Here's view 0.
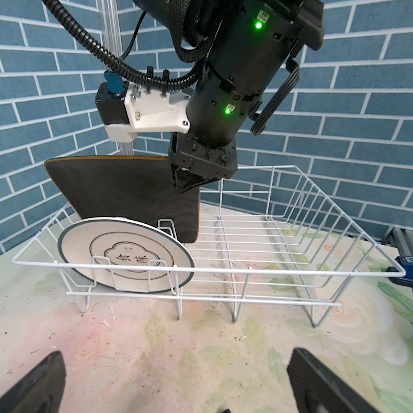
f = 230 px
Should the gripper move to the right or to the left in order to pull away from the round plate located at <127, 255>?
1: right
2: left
1: right

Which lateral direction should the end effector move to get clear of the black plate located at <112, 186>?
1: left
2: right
2: right

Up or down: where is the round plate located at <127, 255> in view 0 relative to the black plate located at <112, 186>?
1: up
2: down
2: down

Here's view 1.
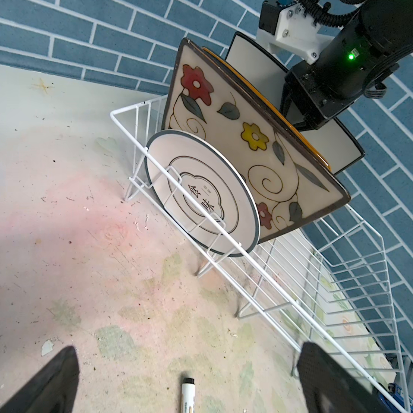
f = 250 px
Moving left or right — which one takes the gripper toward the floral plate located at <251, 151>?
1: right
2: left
1: right

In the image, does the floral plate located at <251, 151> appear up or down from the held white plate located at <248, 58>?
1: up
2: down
2: down

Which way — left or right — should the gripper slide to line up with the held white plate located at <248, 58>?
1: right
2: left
1: right

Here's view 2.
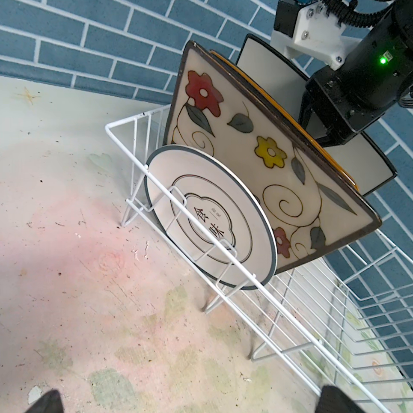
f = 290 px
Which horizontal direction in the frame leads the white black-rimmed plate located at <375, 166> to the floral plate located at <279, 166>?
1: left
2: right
1: left

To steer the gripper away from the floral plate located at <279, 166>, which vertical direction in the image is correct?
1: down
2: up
1: down

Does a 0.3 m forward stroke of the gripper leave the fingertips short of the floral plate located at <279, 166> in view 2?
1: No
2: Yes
1: No

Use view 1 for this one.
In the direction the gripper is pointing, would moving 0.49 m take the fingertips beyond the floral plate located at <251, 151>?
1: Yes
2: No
1: Yes

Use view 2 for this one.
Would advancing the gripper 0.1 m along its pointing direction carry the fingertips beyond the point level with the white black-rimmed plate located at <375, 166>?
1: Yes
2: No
2: No

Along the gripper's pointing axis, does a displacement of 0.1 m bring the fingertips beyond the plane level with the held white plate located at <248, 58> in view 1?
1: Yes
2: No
2: No

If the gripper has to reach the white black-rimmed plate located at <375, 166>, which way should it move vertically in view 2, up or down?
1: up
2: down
1: up

